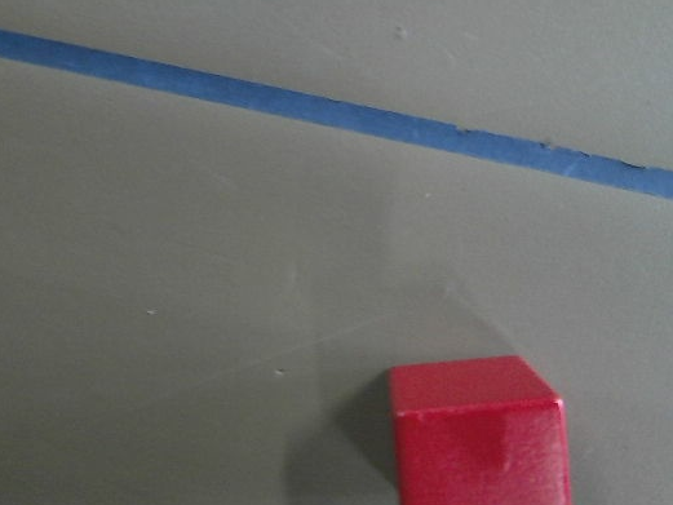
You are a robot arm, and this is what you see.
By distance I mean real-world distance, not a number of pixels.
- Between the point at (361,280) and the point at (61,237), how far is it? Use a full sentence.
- The straight-line distance between the point at (61,237) and the point at (361,280) is 11.0 cm.
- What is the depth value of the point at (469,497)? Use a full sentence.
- The distance from the camera to the point at (469,497) is 17.3 cm.
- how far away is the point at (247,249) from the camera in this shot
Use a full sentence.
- The range from the camera to the point at (247,249) is 22.1 cm.
